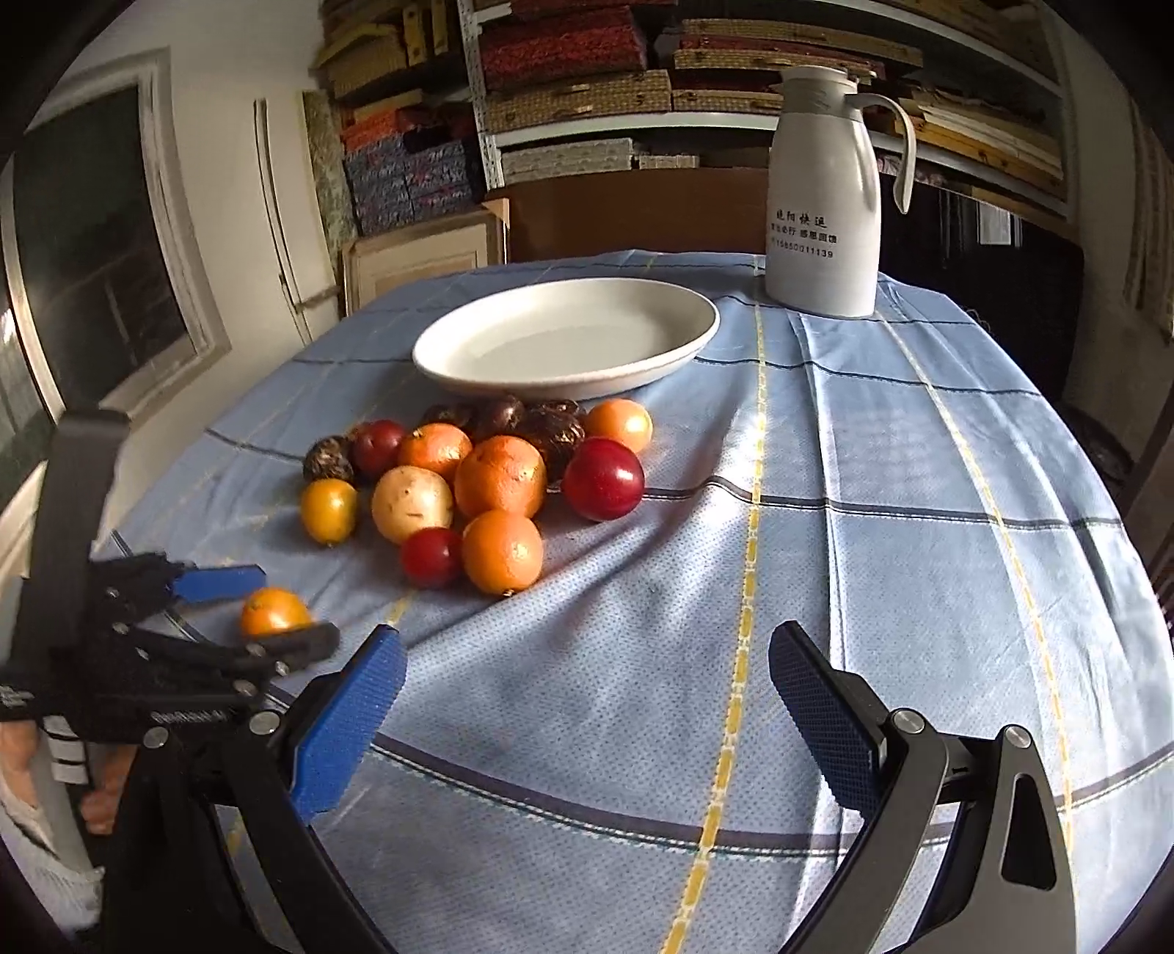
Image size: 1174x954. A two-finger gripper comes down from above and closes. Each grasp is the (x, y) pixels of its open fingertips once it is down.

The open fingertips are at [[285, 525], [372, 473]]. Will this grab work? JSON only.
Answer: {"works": false, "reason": "misses"}

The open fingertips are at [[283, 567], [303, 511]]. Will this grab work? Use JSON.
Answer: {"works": false, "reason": "misses"}

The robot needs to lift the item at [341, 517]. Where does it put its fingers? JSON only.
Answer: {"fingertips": [[287, 539], [392, 500]]}

